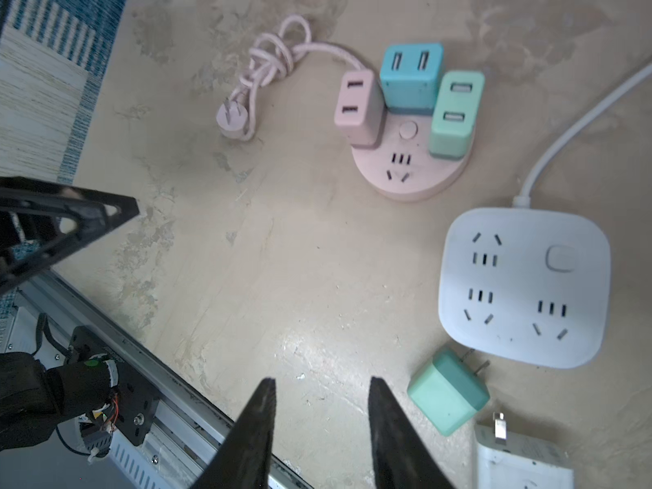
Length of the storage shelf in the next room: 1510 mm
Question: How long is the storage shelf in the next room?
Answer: 1510 mm

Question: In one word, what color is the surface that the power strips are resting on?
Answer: Beige

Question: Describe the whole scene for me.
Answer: Two power strips, one round and pink and one square and white, sit on a mottled beige surface along with several small colored plug adapters. Three adapters are plugged into the round strip, and a green one lies loose near the square strip. Dark gripper fingers show at the bottom edge, and other robot hardware is visible on the left.

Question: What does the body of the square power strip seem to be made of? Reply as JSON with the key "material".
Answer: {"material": "plastic"}

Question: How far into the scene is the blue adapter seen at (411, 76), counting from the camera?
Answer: 18.7 centimetres

